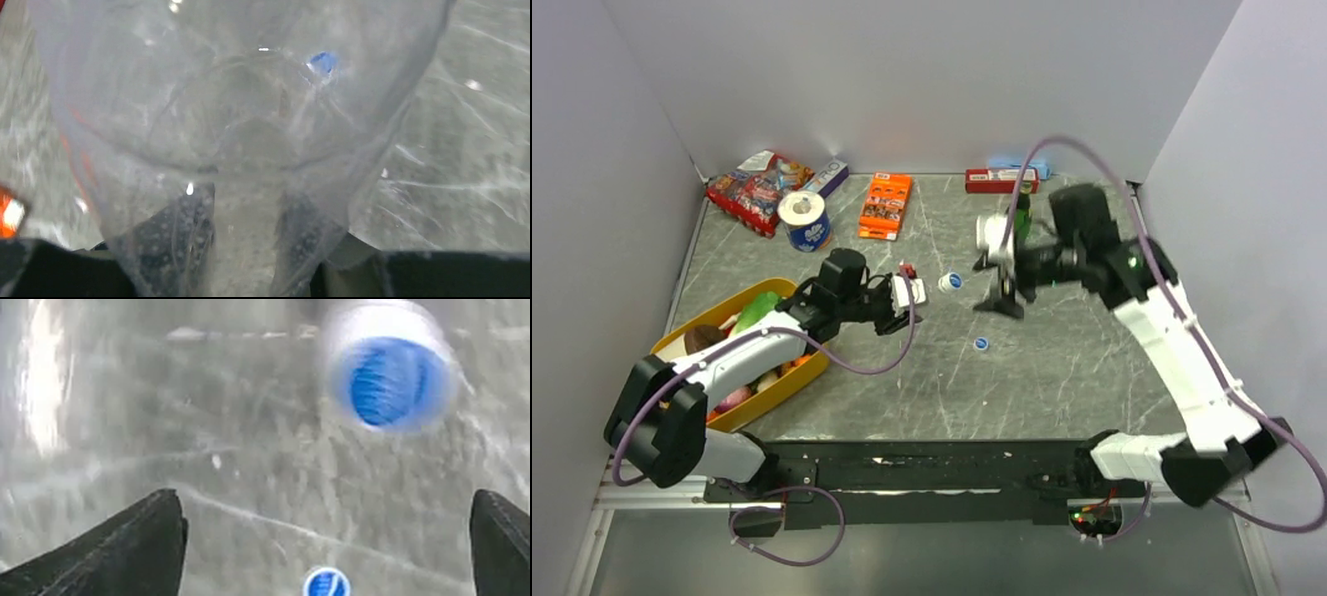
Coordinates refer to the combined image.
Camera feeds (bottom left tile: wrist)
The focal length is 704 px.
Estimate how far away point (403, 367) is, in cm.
17.3
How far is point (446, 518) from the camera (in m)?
0.478
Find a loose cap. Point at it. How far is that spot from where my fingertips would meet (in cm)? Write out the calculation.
Where the fingertips would meet: at (323, 507), depth ≈ 14.9 cm
Loose cap: at (328, 593), depth ≈ 44.1 cm
Ahead = object depth - fingertip depth = 44.1 - 14.9 = 29.2 cm
Right of the fingertips ≈ -0.7 cm
Down from the fingertips ≈ 9.0 cm
Straight-line distance = √(ahead² + right² + down²) = √(29.2² + (-0.7)² + 9.0²) = 30.6 cm
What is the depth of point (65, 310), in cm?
45.4
